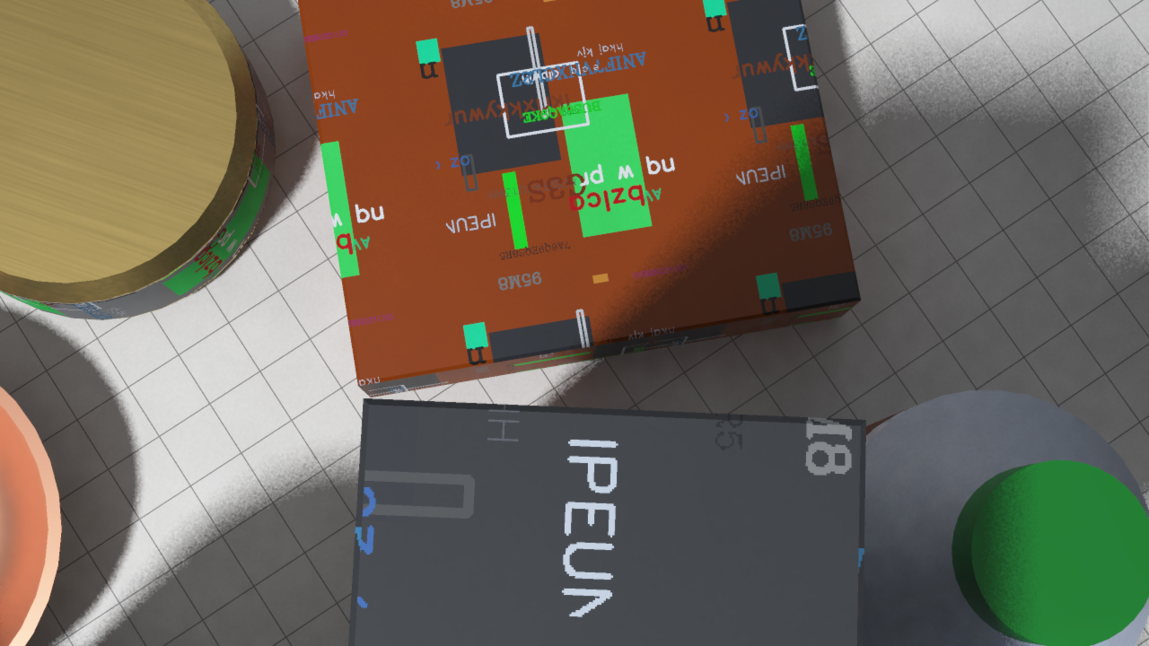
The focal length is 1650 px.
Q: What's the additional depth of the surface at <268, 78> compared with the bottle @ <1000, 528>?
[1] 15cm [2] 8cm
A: [1]
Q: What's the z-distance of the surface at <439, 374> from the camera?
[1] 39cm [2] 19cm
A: [1]
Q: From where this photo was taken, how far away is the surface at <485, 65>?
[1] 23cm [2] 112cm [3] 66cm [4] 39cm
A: [4]
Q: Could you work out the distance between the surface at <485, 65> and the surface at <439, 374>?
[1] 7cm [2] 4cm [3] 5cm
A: [1]
